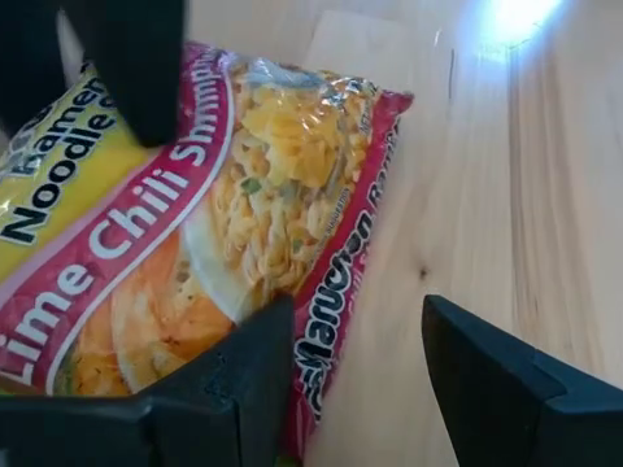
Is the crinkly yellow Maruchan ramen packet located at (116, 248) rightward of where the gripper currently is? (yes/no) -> No
